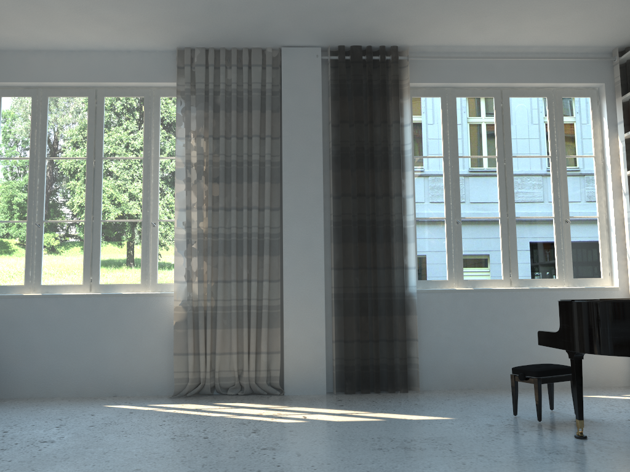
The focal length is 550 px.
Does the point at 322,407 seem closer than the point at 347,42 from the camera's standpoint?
Yes

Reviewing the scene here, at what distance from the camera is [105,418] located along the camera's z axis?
3956 millimetres

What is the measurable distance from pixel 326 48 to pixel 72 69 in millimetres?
2417

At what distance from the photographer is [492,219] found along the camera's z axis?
528 cm

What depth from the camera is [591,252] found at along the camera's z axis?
529 cm

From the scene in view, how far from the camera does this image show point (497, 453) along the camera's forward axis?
9.70ft

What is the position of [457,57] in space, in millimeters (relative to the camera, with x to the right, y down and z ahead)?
(1363, -1776, 5220)

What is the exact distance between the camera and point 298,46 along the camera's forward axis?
5172 mm

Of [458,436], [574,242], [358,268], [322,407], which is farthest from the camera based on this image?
[574,242]

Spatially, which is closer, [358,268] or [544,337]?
[544,337]

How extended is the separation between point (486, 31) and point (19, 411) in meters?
5.08

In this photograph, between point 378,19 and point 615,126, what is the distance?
102 inches

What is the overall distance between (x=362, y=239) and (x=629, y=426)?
2486 mm

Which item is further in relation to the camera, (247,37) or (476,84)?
(476,84)

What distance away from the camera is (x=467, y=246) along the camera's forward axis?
525 centimetres

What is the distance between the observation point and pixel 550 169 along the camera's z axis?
5.36 meters

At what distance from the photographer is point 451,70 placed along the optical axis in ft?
17.4

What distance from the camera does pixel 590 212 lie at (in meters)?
5.33

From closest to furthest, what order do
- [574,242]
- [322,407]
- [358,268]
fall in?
[322,407]
[358,268]
[574,242]

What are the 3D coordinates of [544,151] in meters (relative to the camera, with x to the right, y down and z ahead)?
(2.26, -0.90, 5.38)

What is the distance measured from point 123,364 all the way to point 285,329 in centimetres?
150

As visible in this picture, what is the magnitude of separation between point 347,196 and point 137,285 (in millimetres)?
2119

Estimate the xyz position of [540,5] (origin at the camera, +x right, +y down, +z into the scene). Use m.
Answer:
(1.86, -1.96, 4.50)
